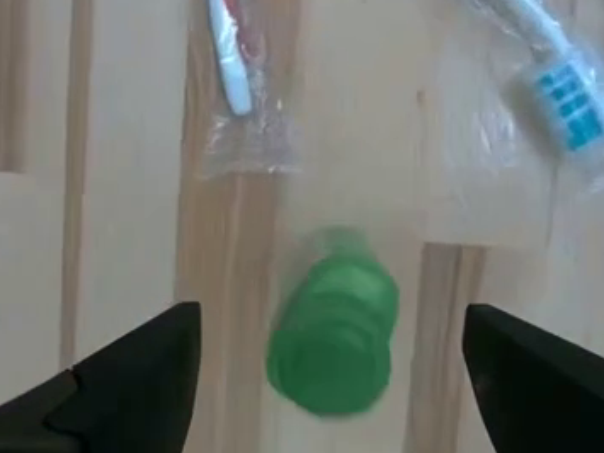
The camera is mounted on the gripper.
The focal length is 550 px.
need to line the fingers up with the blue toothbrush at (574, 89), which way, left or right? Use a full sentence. Relative to the end effector, the blue toothbrush at (574, 89) falls on the right.
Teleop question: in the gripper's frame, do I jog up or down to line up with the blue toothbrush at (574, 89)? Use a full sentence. For pointing at the blue toothbrush at (574, 89), the required vertical shift in gripper coordinates is up.
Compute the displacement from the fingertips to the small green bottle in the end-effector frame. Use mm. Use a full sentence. To bring the fingertips to the small green bottle, the gripper must move 1 mm to the left, 7 mm down and 2 mm back.
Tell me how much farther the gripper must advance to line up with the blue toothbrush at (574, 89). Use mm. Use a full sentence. The approach-axis offset between the TCP and the blue toothbrush at (574, 89) is 89 mm.
